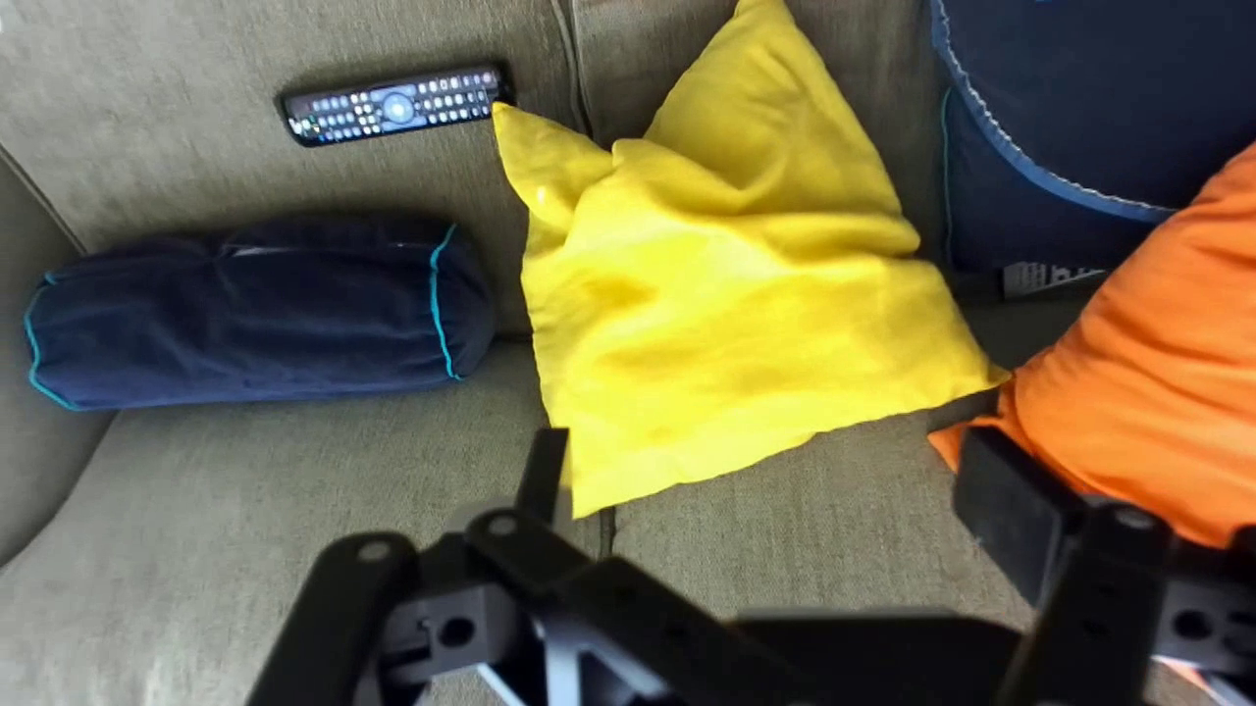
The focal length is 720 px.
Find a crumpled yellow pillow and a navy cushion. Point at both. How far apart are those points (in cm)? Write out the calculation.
Crumpled yellow pillow: pixel (726, 294), depth ≈ 56.6 cm
Navy cushion: pixel (1099, 108), depth ≈ 50.4 cm
Gap across the image ≈ 28.1 cm
Depth gap = 56.6 - 50.4 = 6.2 cm
Total distance = √(gap across the image² + depth gap²) = √(28.1² + 6.2²) = 28.8 cm
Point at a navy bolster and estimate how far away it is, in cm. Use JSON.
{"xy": [254, 315], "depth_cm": 68.3}
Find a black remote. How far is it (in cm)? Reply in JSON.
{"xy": [392, 105], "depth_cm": 65.9}
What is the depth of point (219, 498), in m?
0.702
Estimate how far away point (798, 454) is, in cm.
69.4
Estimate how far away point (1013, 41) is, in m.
0.515
